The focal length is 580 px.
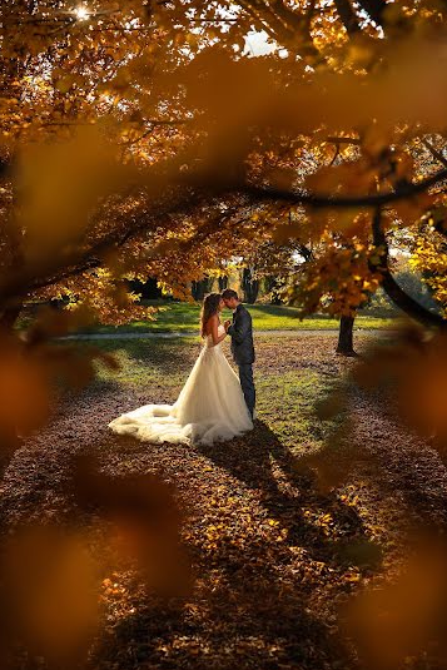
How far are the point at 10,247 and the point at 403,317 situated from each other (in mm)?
1603

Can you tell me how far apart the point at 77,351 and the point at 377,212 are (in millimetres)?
1742

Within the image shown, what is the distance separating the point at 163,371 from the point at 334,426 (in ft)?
22.8

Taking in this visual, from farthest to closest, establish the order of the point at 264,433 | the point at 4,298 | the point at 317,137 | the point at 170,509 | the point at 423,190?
the point at 264,433
the point at 170,509
the point at 317,137
the point at 423,190
the point at 4,298

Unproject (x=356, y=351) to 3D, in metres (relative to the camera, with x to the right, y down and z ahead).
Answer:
(4.45, 0.55, 19.34)

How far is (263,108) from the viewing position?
1.80m

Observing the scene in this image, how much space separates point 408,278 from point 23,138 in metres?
76.7

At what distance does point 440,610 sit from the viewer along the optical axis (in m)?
4.44

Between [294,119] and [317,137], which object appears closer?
[294,119]

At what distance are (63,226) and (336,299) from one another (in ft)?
6.87

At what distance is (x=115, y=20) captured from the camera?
5.71 meters

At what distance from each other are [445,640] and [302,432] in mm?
5930

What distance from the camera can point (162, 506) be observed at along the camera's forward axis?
4.42 metres

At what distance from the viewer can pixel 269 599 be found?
4.74 metres

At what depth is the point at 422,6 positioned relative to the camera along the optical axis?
3.19 m

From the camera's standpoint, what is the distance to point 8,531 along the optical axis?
19.8ft

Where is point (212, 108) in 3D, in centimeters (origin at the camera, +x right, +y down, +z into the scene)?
(-3, -69, 177)

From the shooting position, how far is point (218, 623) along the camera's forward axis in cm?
437

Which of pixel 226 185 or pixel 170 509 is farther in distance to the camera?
pixel 170 509

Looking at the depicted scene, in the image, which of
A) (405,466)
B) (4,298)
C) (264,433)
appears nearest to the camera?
(4,298)

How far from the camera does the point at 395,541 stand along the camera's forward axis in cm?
567

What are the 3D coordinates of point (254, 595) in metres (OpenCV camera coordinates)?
(0.26, 2.18, 4.81)

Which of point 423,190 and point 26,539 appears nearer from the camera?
point 423,190
